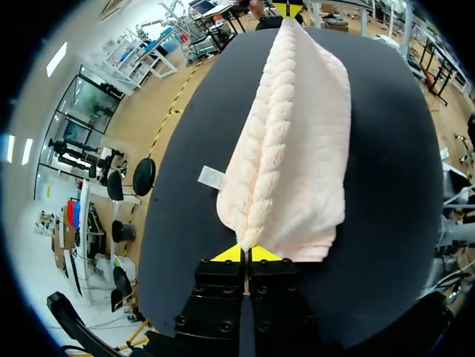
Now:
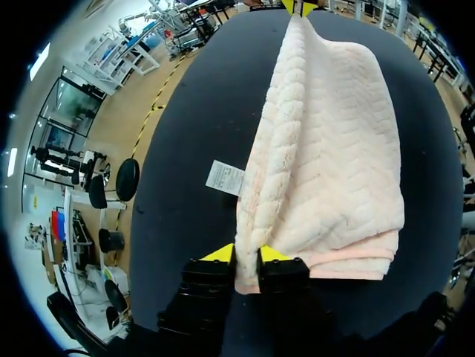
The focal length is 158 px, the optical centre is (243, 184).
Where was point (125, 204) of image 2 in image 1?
[139, 199]
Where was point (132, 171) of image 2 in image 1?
[149, 170]
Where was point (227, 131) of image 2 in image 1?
[217, 147]
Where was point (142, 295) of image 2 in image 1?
[148, 263]
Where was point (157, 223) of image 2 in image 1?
[167, 207]
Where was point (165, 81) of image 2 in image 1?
[182, 86]
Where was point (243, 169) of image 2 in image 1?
[224, 173]
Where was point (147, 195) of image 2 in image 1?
[162, 188]
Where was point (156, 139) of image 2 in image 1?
[171, 148]
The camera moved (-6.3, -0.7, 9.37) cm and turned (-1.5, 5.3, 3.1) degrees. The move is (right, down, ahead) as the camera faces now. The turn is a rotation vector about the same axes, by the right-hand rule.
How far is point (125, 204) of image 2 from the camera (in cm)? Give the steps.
Match in image 1: (139, 199)
Lens distortion: too large to triangulate
Depth by eye ≈ 124.3 cm
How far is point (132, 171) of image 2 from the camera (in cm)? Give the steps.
Match in image 1: (149, 170)
Lens distortion: too large to triangulate
Depth by eye ≈ 81.8 cm
